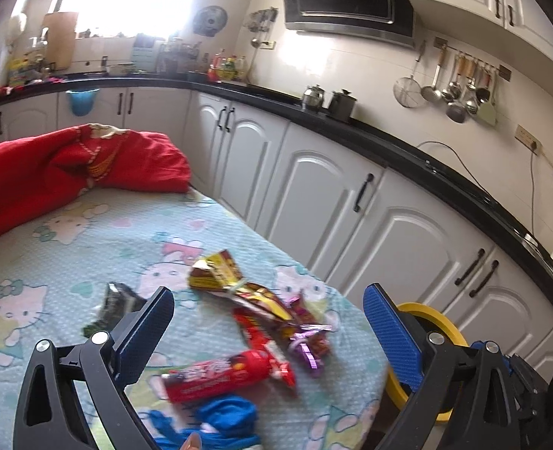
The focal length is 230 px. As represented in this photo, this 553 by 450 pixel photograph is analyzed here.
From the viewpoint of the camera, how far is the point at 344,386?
19.7 centimetres

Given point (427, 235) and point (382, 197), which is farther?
point (382, 197)

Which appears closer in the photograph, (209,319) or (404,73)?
(209,319)

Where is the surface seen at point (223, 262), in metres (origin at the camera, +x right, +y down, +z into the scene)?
(-0.061, 0.044, 0.264)

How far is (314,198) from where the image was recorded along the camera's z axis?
2.638 feet

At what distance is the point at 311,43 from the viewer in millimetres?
1185

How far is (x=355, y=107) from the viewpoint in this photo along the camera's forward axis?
113.5 cm

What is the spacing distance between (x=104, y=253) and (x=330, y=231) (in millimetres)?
682

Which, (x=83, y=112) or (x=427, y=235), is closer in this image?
(x=427, y=235)

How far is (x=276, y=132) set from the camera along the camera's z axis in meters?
0.86

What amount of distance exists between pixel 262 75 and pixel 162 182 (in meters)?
1.58

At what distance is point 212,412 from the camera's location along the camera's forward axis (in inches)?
5.11

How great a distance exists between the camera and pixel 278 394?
176 millimetres

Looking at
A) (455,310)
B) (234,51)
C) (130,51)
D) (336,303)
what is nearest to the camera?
(336,303)

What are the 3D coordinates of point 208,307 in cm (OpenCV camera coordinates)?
(-7.3, 9.0, 23.7)

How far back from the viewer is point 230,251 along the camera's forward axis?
32.4 centimetres

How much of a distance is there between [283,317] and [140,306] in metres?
0.14

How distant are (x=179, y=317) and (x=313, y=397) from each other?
15.9 centimetres

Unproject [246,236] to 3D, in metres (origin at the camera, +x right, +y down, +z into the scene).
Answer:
(-0.047, 0.017, 0.363)

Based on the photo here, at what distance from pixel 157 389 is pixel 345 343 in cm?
21.2

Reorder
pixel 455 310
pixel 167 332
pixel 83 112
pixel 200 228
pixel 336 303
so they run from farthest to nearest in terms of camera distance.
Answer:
pixel 83 112, pixel 455 310, pixel 200 228, pixel 336 303, pixel 167 332

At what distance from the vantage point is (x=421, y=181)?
1.739 feet

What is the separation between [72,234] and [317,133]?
28.73 inches
